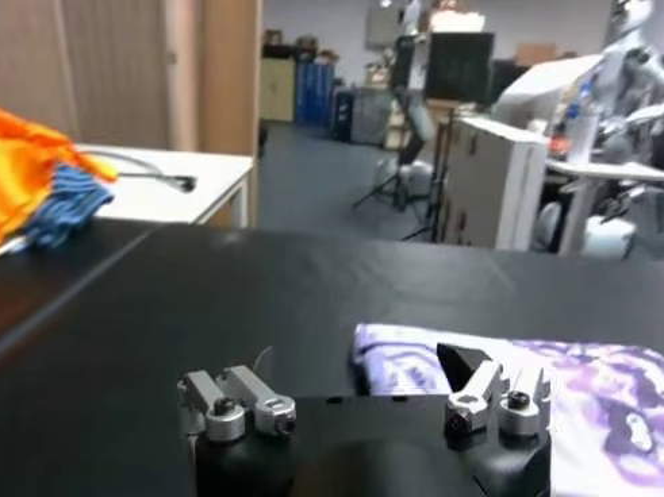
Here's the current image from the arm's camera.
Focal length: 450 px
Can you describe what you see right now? I see a black tabletop with a white and purple cloth on it, metal gripper parts in the foreground, orange and blue fabric on the left, and a cluttered workspace with cabinets and equipment behind.
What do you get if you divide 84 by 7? 84 divided by 7 is 12.
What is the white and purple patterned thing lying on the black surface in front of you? A piece of fabric
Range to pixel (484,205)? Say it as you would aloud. one thousand five hundred twenty-six millimetres
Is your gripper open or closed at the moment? It looks open
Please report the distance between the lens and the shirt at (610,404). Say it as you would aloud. three hundred twenty-six millimetres
